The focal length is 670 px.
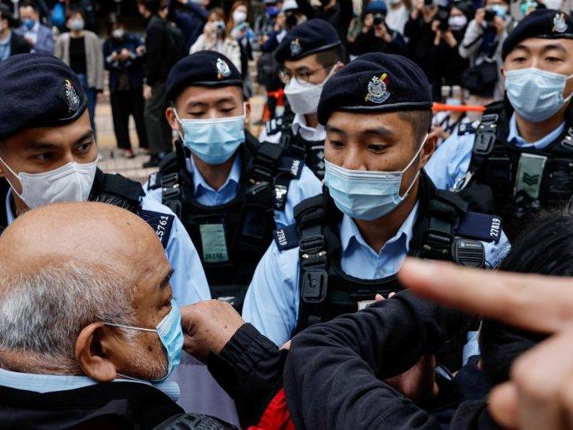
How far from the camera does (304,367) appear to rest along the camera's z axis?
149cm

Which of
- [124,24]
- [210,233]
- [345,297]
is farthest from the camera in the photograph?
[124,24]

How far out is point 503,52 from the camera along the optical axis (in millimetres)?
4548

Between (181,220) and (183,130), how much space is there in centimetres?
63

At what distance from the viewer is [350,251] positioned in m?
2.89

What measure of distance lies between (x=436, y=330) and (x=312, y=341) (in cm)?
32

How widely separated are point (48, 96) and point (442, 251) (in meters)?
1.68

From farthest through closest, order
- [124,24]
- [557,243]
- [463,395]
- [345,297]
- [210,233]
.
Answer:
1. [124,24]
2. [210,233]
3. [345,297]
4. [463,395]
5. [557,243]

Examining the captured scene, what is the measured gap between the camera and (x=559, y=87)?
4.14 metres

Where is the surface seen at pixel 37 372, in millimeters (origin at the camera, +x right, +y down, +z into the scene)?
(-599, 378, 1591)

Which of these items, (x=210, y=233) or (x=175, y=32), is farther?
(x=175, y=32)

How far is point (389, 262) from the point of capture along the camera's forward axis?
9.42 ft

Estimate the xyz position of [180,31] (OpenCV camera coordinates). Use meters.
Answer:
(-1.76, -3.03, 11.01)

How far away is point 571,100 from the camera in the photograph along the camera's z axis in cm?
426

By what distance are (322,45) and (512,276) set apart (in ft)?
15.8

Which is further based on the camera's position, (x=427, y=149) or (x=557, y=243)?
(x=427, y=149)

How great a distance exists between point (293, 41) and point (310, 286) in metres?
3.21

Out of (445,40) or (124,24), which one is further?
(124,24)

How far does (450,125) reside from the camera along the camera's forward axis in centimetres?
798

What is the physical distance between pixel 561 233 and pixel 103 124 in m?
13.6

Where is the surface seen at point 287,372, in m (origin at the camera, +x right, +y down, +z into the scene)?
(0.00, 0.37, 1.57)

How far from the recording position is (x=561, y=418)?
0.64 m

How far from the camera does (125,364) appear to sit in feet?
5.61
